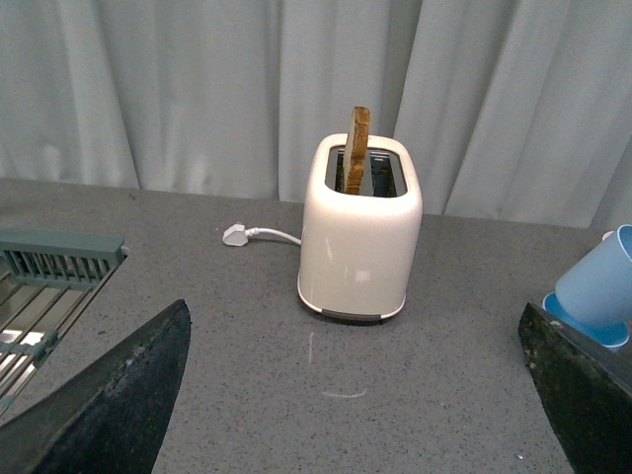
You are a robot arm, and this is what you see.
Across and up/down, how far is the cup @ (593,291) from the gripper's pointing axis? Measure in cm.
27.2 right, 17.4 down
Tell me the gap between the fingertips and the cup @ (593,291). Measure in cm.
40.1
